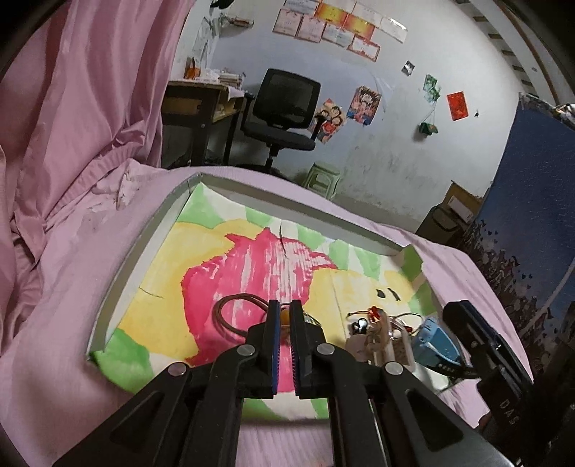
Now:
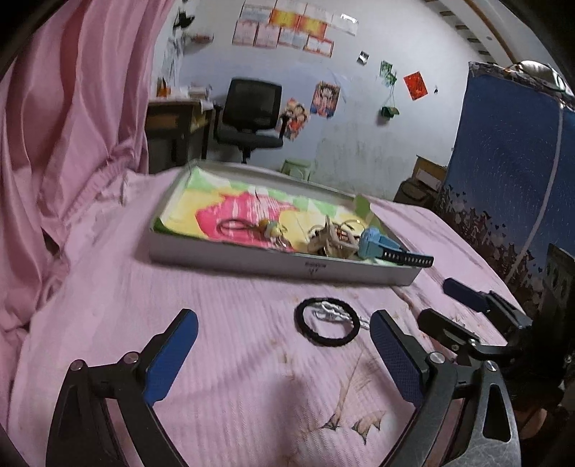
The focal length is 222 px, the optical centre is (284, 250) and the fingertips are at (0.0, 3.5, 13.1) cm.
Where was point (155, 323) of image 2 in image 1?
out of view
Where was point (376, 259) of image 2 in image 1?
[428, 370]
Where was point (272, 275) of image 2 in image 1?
[290, 422]
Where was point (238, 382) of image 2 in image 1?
out of view
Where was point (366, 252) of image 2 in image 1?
[418, 357]
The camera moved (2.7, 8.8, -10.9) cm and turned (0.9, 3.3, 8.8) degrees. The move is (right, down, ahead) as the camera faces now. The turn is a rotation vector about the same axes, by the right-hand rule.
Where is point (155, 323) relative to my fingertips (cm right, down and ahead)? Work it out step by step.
Same point in image 1: out of view, so can't triangulate
Depth ≈ 13.5 cm
Right of the camera ≈ -9.3 cm
Down from the camera ≈ 5.3 cm
Offset = (right, down, depth) − fingertips = (-9.3, 5.3, 13.5) − (0.0, 3.5, 13.1) = (-9.3, 1.8, 0.4) cm
Is that point where the fingertips would close? no
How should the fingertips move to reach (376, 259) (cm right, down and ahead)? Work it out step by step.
Same point in image 1: (428, 370)
Lens distortion: too large to triangulate
Depth ≈ 30.4 cm
Right of the camera ≈ 13.4 cm
Down from the camera ≈ 1.4 cm
Offset = (right, down, depth) − fingertips = (13.4, 1.4, 30.4) − (0.0, 3.5, 13.1) = (13.4, -2.1, 17.3) cm
Is that point where the fingertips would close? no
